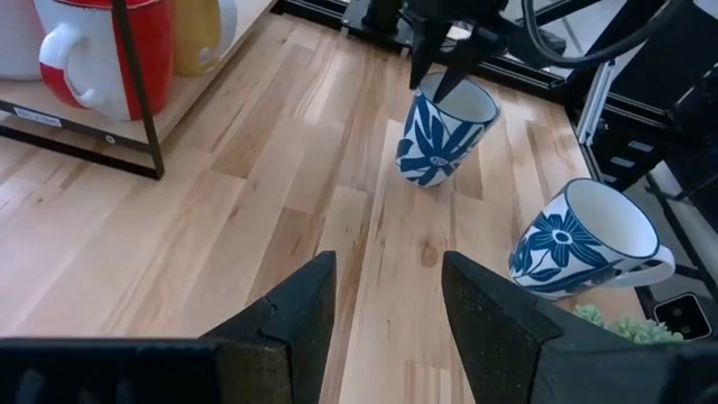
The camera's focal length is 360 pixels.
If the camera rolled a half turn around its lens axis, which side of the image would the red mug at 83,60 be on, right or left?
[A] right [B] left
[A]
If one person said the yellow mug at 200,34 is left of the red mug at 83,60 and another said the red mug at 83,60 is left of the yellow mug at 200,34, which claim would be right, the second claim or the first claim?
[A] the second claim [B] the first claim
[A]
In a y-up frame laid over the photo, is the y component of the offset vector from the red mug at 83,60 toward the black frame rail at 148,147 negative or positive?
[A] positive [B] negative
[B]
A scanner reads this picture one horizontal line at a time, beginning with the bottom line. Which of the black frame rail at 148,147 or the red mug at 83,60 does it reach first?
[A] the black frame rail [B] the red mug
[A]
